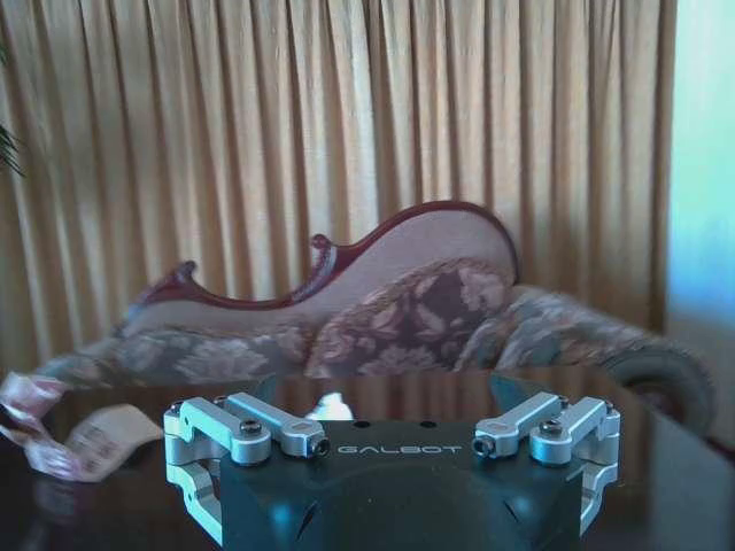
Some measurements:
Euclidean distance the surface at (132, 456) to the surface at (432, 215) - 1.49 m
camera depth of the surface at (101, 170) - 2.32 m
camera depth of the surface at (432, 215) - 1.81 m
the surface at (624, 114) depth from viewpoint - 2.30 m
est. distance the surface at (101, 170) to the surface at (624, 114) - 2.73 m
the surface at (589, 126) distance to camera - 2.30 m
